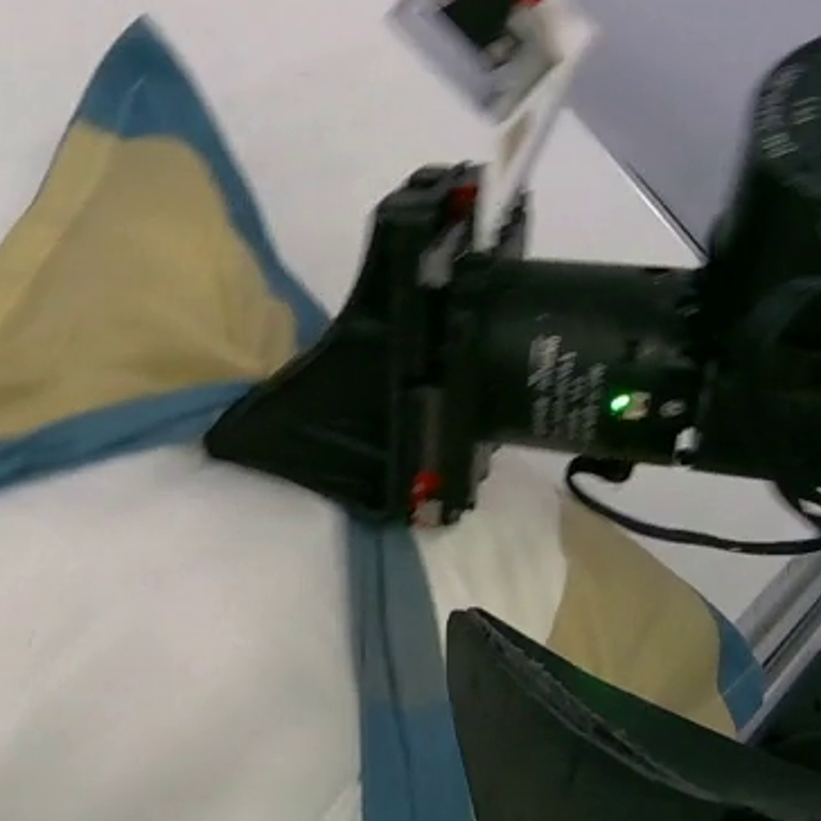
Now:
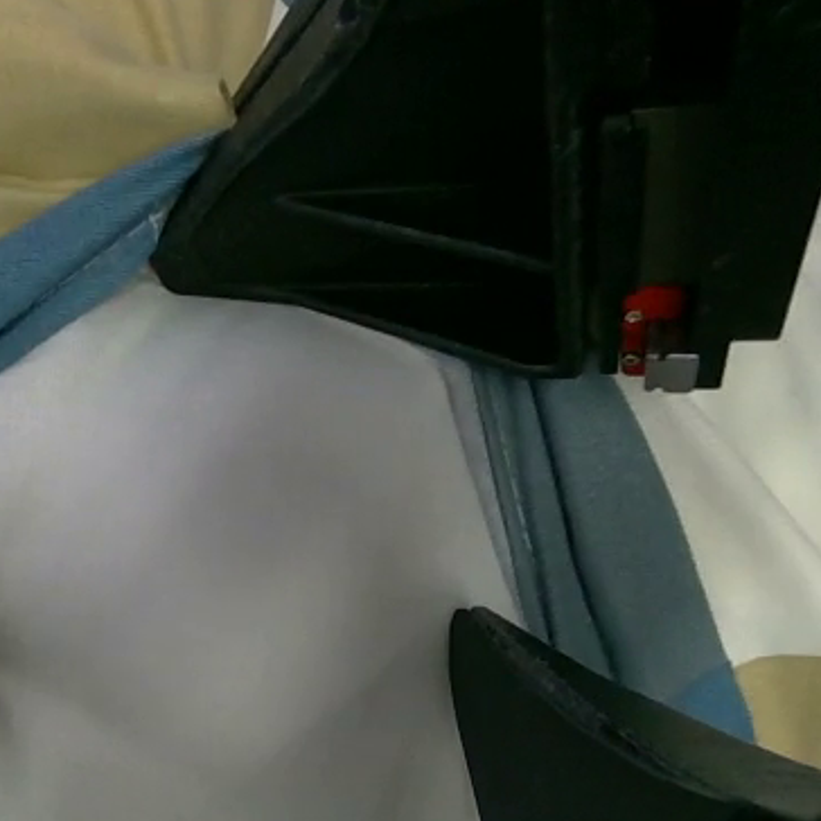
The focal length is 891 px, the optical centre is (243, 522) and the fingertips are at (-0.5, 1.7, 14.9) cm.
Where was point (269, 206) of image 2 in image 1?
[272, 419]
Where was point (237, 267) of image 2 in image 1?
[248, 448]
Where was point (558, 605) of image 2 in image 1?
[368, 648]
